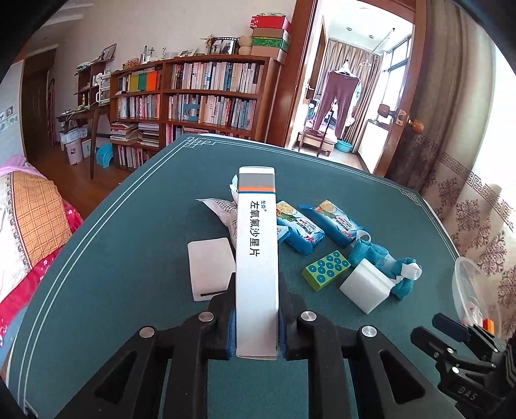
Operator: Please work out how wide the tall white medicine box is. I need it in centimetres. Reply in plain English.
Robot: Width-wise, the tall white medicine box comes in at 2.1 centimeters.
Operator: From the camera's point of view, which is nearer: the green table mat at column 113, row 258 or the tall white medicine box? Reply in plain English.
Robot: Of the green table mat and the tall white medicine box, the camera is closer to the tall white medicine box.
